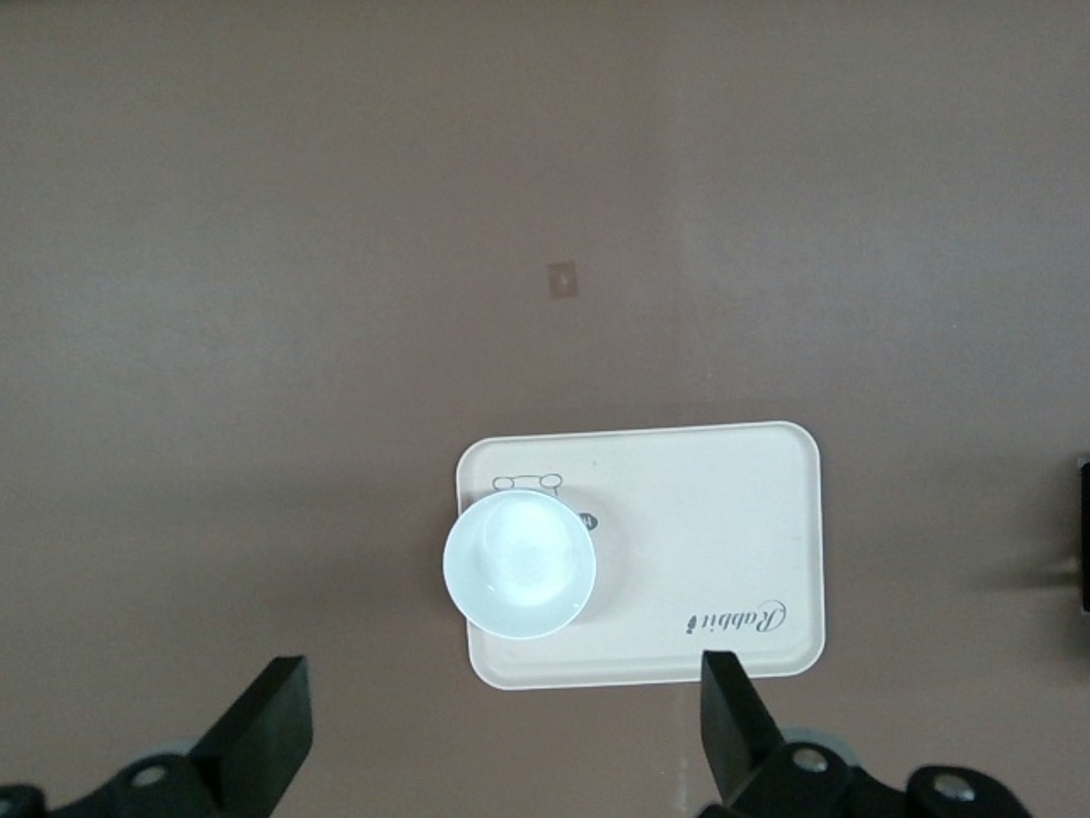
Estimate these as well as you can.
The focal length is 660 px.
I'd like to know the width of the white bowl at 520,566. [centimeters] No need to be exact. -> 12 cm.
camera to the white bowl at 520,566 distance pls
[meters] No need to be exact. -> 0.55 m.
